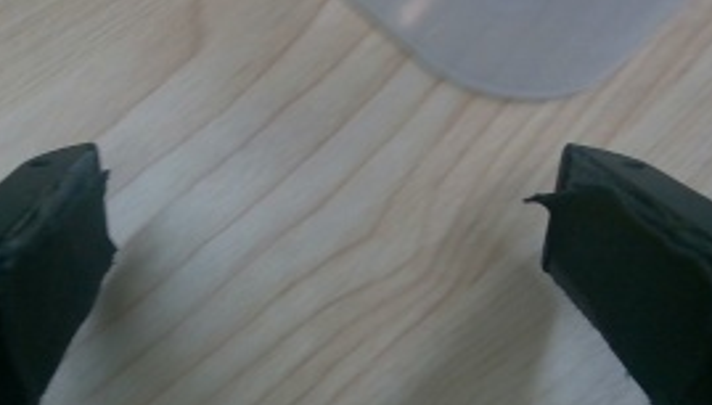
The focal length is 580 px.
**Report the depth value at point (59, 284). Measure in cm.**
7.4 cm.

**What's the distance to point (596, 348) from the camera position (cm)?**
10.5 cm.

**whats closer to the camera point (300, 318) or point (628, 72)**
Point (300, 318).

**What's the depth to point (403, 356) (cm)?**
10.0 cm.

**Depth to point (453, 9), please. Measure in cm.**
13.0 cm.

